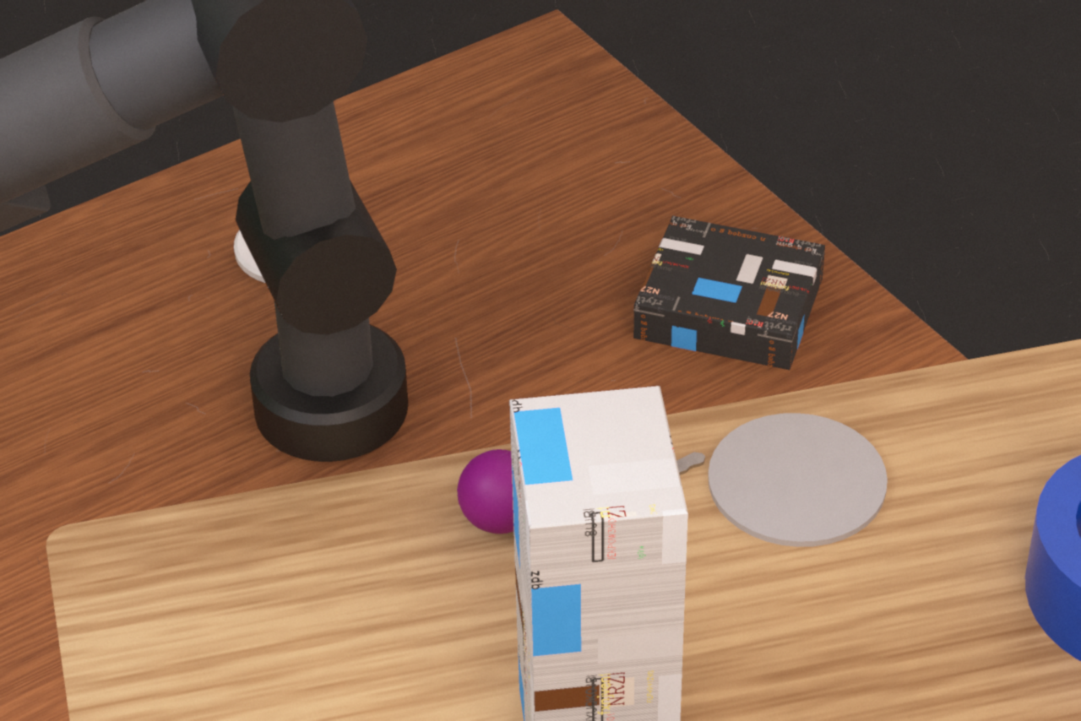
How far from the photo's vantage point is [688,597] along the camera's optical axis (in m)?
1.252

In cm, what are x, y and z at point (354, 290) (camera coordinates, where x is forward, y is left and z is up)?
(125.4, 9.2, 3.5)

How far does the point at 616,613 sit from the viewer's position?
1.066 m

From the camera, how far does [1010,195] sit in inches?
112.24

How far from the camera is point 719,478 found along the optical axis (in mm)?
1306

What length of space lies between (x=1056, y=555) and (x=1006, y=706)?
75mm

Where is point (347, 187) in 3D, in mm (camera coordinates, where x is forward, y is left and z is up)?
(1237, 95, 85)

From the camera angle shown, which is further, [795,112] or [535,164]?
[795,112]

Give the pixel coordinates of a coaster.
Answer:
(797, 479)

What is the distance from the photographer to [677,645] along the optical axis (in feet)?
3.560

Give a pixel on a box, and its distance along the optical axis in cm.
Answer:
(729, 292), 137.7 cm

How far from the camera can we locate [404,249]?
1448mm

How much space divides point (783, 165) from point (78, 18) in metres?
0.903

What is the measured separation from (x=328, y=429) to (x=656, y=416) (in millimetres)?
283

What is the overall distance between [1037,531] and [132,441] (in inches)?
18.64

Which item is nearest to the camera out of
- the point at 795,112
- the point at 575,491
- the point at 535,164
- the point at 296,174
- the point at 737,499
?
the point at 575,491

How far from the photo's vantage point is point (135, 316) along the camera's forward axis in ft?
4.625

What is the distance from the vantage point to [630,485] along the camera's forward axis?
1.040 meters

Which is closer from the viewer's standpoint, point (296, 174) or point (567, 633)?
point (567, 633)
